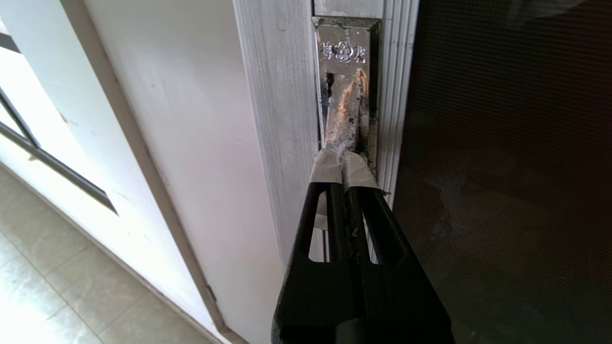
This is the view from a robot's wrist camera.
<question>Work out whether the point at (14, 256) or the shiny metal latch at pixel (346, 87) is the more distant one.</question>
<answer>the point at (14, 256)</answer>
